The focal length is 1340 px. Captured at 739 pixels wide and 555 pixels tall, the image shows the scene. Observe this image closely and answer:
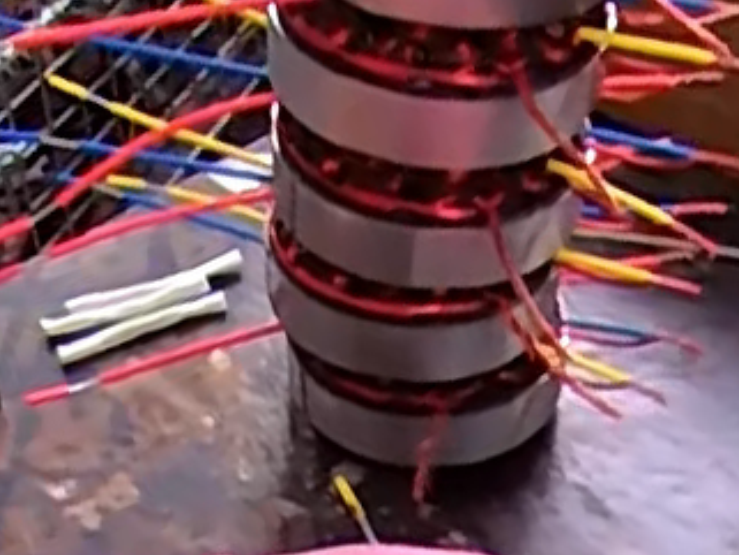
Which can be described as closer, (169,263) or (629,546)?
(629,546)

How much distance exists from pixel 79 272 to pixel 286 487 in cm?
12.4

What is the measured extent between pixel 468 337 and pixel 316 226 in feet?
0.174

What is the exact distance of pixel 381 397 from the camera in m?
0.394

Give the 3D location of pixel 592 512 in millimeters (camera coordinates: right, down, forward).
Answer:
(66, 69, 405)

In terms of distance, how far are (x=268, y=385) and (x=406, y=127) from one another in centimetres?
13.3

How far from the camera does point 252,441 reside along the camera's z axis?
0.428m

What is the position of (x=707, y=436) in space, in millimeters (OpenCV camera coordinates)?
(105, 49, 428)

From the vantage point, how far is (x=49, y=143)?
108.1 centimetres

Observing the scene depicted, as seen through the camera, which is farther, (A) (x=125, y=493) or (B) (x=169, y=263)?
(B) (x=169, y=263)

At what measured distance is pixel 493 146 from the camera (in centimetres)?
33.0

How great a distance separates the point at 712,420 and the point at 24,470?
0.218 meters

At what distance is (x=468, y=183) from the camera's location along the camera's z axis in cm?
33.7

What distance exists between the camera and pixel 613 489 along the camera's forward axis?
1.349ft

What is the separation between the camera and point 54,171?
1099 millimetres

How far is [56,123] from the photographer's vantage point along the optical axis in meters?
1.060

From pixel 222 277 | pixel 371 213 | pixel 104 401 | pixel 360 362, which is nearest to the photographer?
pixel 371 213

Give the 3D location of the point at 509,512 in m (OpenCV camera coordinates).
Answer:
(0.042, 0.070, 0.405)

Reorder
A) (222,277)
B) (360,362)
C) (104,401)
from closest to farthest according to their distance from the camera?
(360,362) < (104,401) < (222,277)

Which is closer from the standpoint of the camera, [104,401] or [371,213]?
[371,213]

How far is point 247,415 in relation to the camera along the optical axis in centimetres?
43.8

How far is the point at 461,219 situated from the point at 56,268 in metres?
0.201

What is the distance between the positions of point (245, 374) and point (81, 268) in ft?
0.277
